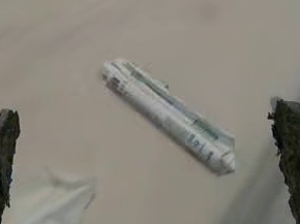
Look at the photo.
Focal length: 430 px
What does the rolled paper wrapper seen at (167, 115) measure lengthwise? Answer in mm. about 154 millimeters
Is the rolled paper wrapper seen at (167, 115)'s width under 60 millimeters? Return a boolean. true
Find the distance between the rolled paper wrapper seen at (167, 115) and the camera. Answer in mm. about 379 millimeters
